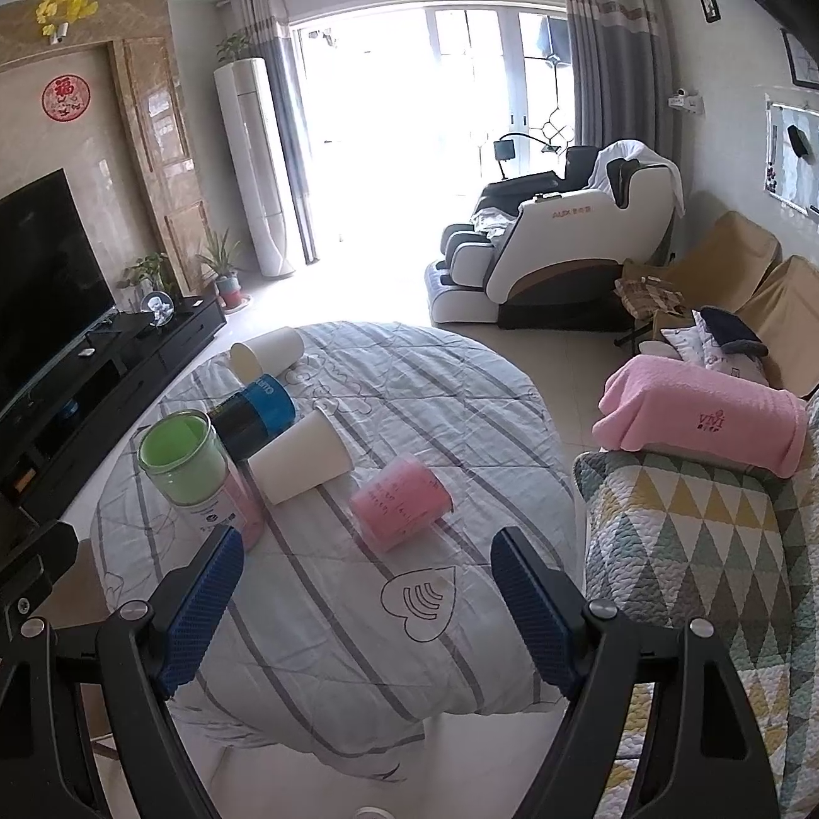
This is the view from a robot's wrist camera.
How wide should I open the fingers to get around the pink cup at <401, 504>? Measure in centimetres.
It measures about 7.5 cm.

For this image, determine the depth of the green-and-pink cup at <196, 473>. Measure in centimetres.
26.8 cm, roughly.

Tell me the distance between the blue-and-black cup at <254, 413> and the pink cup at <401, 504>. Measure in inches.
The distance is about 7.8 in.

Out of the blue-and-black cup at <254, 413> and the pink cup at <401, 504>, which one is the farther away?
My answer is the blue-and-black cup.

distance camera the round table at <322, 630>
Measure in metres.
Close to 0.280 m.

